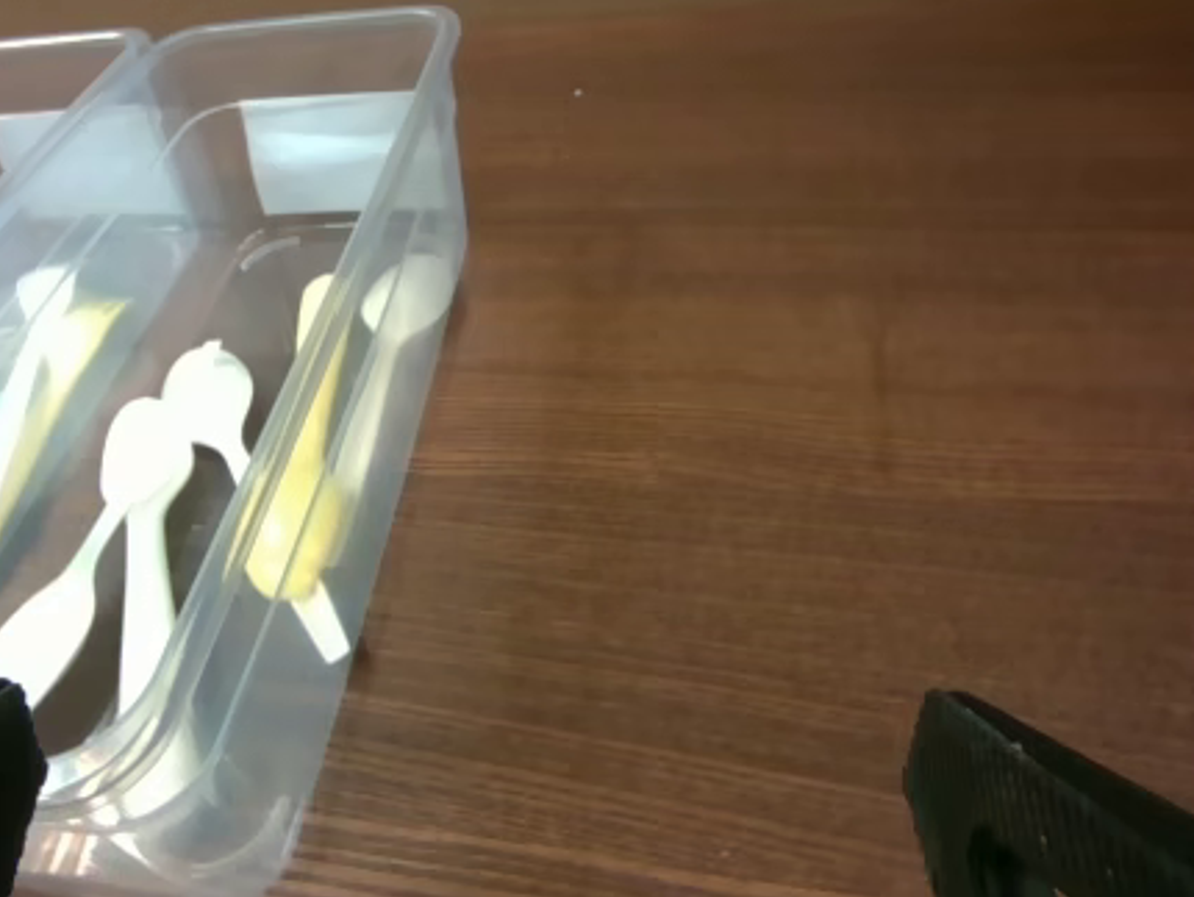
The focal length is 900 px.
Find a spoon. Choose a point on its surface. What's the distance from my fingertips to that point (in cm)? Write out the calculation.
Where the fingertips would meet: pixel (470, 730), depth: about 9.5 cm
Spoon: pixel (206, 390), depth: about 34.4 cm
Forward = object depth - fingertip depth = 34.4 - 9.5 = 24.9 cm
Right of the fingertips: about -10.1 cm
Down from the fingertips: about -3.8 cm
Total distance = sqrt(forward^2 + right^2 + down^2) = sqrt(24.9^2 + (-10.1)^2 + (-3.8)^2) = 27.1 cm
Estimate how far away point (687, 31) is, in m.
0.534
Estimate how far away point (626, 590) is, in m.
0.268
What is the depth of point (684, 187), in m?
0.417
